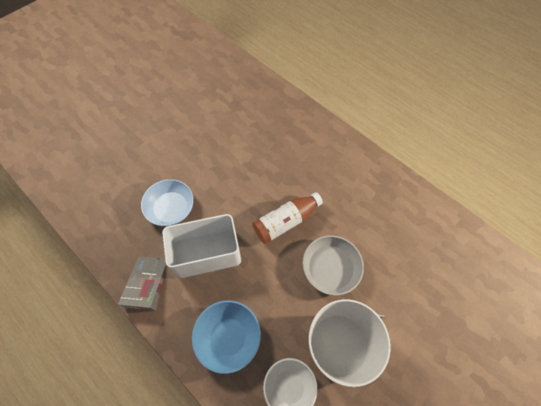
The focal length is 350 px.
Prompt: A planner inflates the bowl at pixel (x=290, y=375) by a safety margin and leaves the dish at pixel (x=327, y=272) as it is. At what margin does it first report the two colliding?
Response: 131 mm.

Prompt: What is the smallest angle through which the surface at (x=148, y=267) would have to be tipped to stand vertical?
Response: 71°.

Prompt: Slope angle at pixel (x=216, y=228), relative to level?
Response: 90°.

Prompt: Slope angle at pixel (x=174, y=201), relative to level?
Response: 0°.

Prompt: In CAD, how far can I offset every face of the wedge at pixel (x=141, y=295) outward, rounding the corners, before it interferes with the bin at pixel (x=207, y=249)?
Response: 13 mm.

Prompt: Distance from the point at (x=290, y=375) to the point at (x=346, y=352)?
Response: 114 mm.

